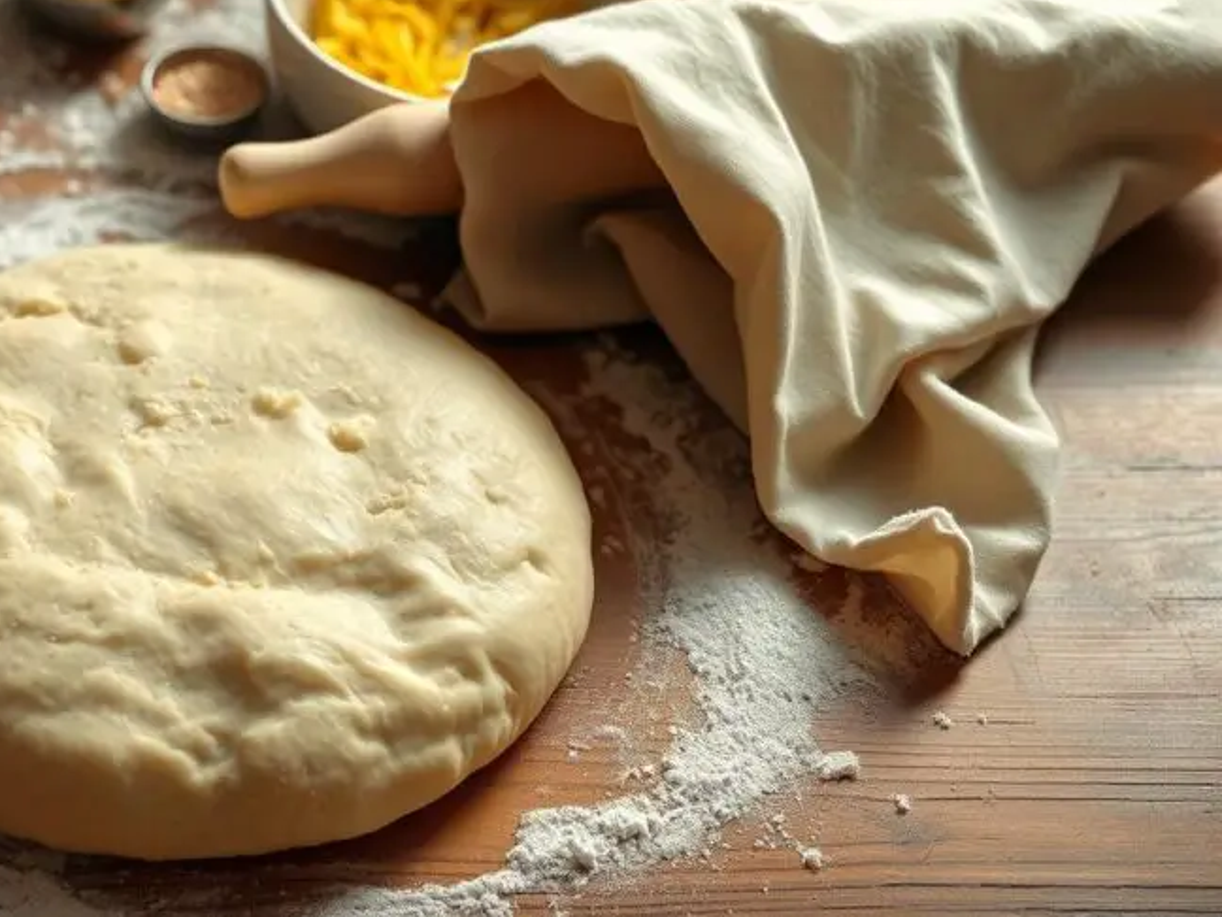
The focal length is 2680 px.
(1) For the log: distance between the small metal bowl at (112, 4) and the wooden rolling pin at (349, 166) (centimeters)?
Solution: 17.3 cm
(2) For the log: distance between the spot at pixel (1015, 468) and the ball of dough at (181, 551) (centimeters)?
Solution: 32.7 cm
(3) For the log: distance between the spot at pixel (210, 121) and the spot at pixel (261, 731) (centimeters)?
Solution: 33.9 cm
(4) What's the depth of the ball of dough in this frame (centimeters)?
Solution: 97.4 cm
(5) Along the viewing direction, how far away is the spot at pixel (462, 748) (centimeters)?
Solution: 95.9 cm
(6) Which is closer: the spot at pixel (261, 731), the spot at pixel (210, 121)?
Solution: The spot at pixel (261, 731)
